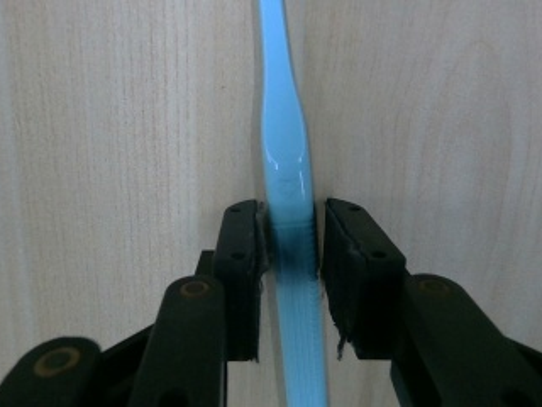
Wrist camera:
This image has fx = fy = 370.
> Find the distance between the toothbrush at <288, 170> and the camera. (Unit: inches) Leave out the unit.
4.1
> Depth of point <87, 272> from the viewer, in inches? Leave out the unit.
4.4
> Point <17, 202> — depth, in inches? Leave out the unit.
4.2
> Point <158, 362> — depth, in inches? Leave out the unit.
2.0
